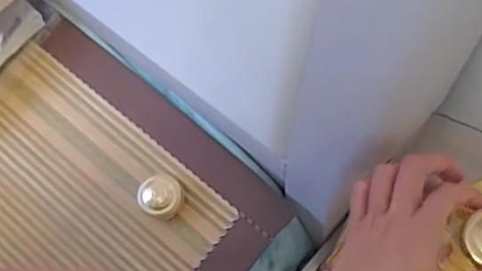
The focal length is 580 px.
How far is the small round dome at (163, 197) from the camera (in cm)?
60.5
